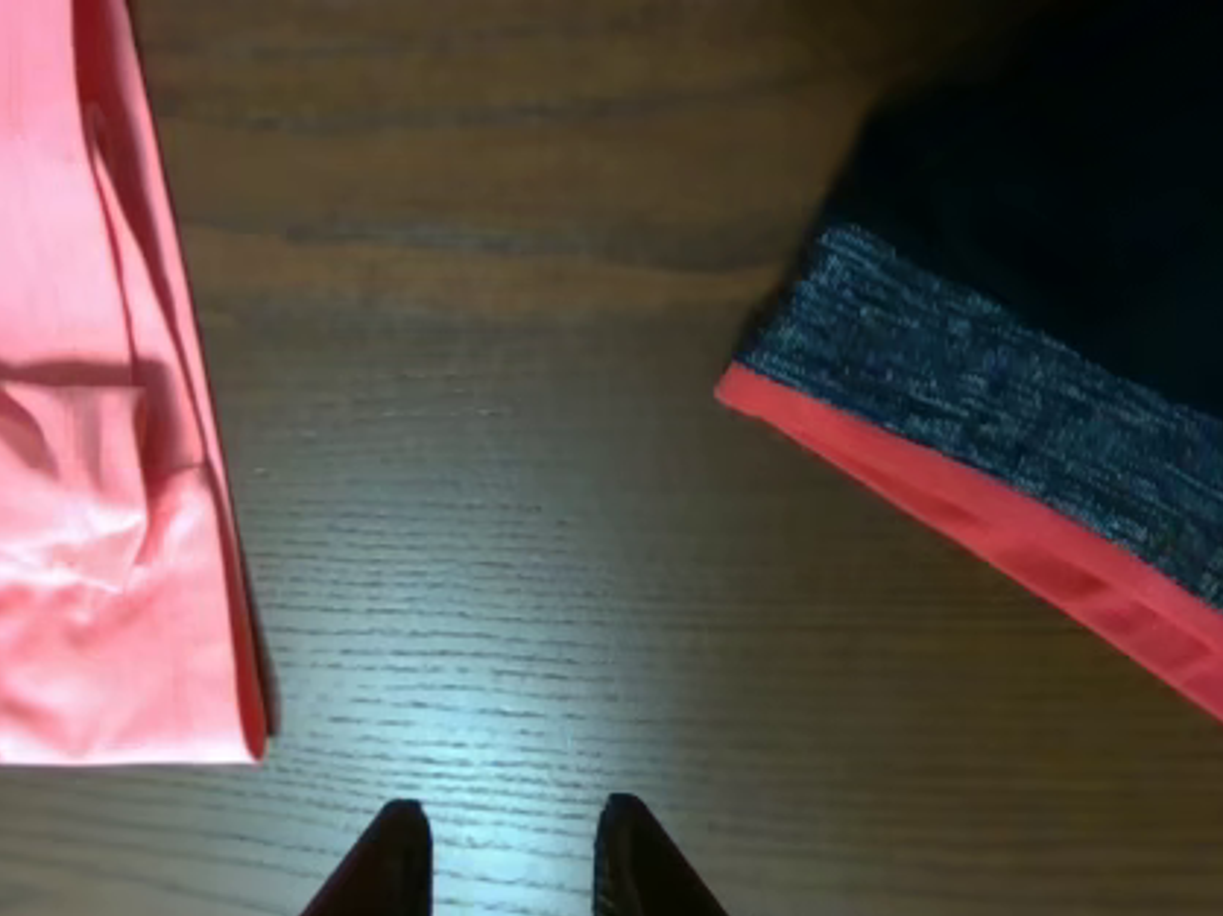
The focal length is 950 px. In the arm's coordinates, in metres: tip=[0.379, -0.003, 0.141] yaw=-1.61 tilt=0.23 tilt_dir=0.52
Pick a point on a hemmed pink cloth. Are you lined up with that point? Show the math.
Hemmed pink cloth: pixel (1206, 657)
Spot straight below the gripper: (589, 522)
Offset right in the image ≈ 0.145 m
Offset up in the image ≈ -0.025 m
Image right, in the arm's axes = (cos(yaw), sin(yaw)) = (cos(-1.61), sin(-1.61)) = (-0.039, -0.999)
Image up, in the arm's axes = (-sin(yaw), cos(yaw)) = (0.999, -0.039)
Move = offset right × image right + offset up × image up = 0.145 × (-0.039, -0.999) + (-0.025) × (0.999, -0.039) = (-0.031, -0.144) m
Goal = tip + move = (0.379, -0.003) + (-0.031, -0.144) = (0.348, -0.147) m
Distance to move = √((-0.031)² + (-0.144)²) = 0.147 m
Lined up (within 0.02 m)? 0.147 ≥ 0.02, so no
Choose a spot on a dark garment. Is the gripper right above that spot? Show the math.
Dark garment: pixel (1180, 185)
Spot straight below the gripper: (589, 522)
Offset right in the image ≈ 0.111 m
Offset up in the image ≈ 0.076 m
Image right, in the arm's axes = (cos(yaw), sin(yaw)) = (cos(-1.61), sin(-1.61)) = (-0.039, -0.999)
Image up, in the arm's axes = (-sin(yaw), cos(yaw)) = (0.999, -0.039)
Move = offset right × image right + offset up × image up = 0.111 × (-0.039, -0.999) + 0.076 × (0.999, -0.039) = (0.072, -0.114) m
Goal = tip + move = (0.379, -0.003) + (0.072, -0.114) = (0.451, -0.117) m
Distance to move = √(0.072² + (-0.114)²) = 0.135 m
Lined up (within 0.02 m)? 0.135 ≥ 0.02, so no
